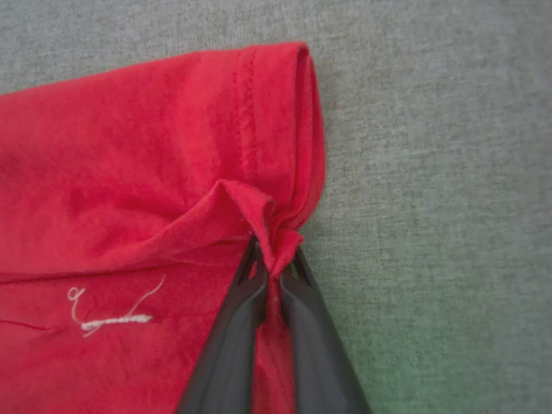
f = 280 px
Is the garment seen at <108, 172> less than 4.1 cm away from where the picture was taken?
Answer: nope
Straight-line distance, the garment seen at <108, 172> to the surface at <456, 233>? No need to be exact.
Answer: approx 12 cm
What's the distance from my viewpoint to the surface at <356, 100>? No need to be exact.
Answer: 10 cm.
Guess how far the surface at <474, 295> is from the lens. No need to be exact.
Answer: It's roughly 9 cm from the lens.
